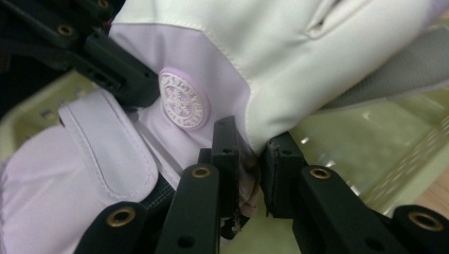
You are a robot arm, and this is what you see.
Toward the fabric at column 254, row 59, the round embossed badge must move in the image in this vertical direction: up.
The round embossed badge sits, compared with the fabric at column 254, row 59, to the left in the photo.
